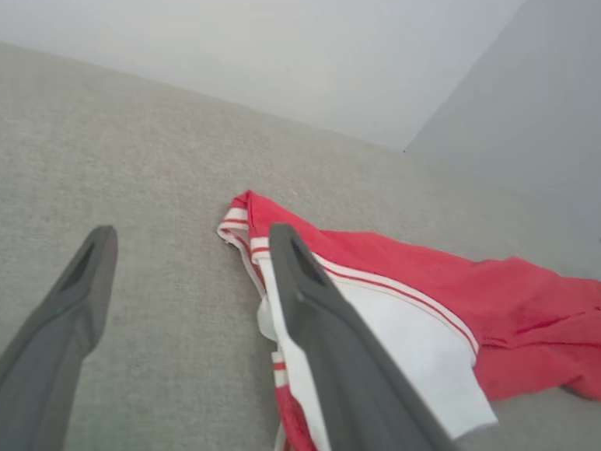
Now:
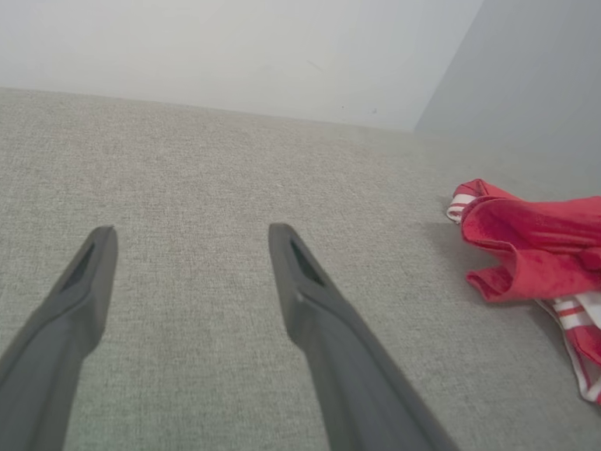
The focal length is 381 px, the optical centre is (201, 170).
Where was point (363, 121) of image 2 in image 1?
[362, 132]
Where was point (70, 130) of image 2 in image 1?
[108, 110]
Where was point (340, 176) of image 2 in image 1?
[347, 191]
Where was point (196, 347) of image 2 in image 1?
[223, 330]
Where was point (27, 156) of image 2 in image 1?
[71, 132]
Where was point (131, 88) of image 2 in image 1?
[151, 65]
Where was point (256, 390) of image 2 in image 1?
[270, 372]
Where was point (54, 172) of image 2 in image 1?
[97, 152]
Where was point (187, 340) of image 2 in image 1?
[217, 324]
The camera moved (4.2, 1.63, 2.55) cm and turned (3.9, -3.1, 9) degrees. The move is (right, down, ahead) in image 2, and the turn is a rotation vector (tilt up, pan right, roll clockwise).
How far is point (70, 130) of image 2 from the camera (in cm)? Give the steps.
Same point in image 1: (108, 110)
Lens distortion: small
With the camera's turn undone = (108, 110) rotated by (-3.9, 3.1, -9) degrees = (124, 150)
Parallax in x = 124 − 70 = 54 px
Pixels from centre = 124 − 201 = -77 px
Depth = (focal length × move right − pixels from centre × move ahead) ÷ parallax = (381 × 4.2 − (-77) × 2.55) ÷ 54 = (1600.2 − (-196.35)) ÷ 54 = 1796.55 ÷ 54 = 33.3 cm
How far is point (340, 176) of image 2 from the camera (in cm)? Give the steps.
Same point in image 1: (347, 191)
Lens distortion: small
With the camera's turn undone = (347, 191) rotated by (-3.9, 3.1, -9) degrees = (375, 192)
Parallax in x = 375 − 340 = 35 px
Pixels from centre = 375 − 201 = 174 px
Depth = (focal length × move right − pixels from centre × move ahead) ÷ parallax = (381 × 4.2 − 174 × 2.55) ÷ 35 = (1600.2 − 443.7) ÷ 35 = 1156.5 ÷ 35 = 33.0 cm
